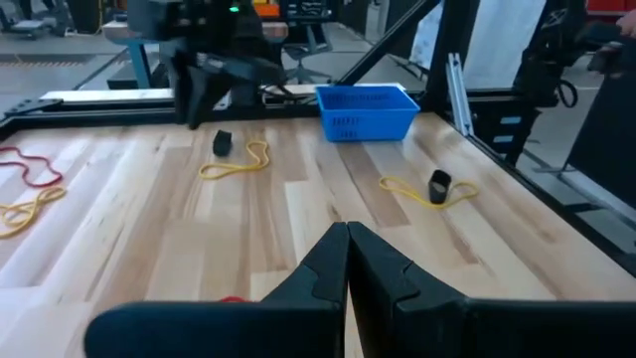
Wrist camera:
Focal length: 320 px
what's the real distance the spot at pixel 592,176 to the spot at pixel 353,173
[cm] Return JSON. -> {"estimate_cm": 205.9}
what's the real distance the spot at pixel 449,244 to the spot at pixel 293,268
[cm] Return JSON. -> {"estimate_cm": 16.3}
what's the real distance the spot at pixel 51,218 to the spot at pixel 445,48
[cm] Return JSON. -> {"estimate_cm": 62.2}
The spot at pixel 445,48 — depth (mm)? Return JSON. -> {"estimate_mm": 564}
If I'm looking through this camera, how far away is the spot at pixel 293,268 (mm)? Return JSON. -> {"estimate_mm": 302}
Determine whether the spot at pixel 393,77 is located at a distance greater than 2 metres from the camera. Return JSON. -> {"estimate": true}
